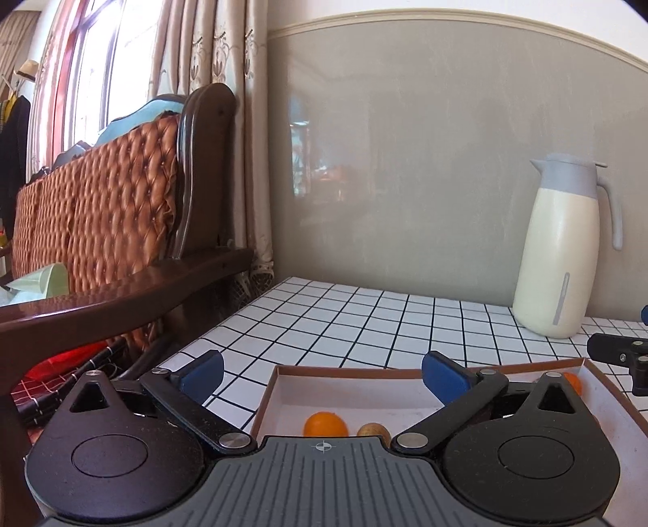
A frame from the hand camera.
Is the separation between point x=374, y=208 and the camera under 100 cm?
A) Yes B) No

A

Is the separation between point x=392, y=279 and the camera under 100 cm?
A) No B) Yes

B

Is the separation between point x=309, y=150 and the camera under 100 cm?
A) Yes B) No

A

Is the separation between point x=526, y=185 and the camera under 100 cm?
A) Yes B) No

A

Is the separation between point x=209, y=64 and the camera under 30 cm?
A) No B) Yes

A

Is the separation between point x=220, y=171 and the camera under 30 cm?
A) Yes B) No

B

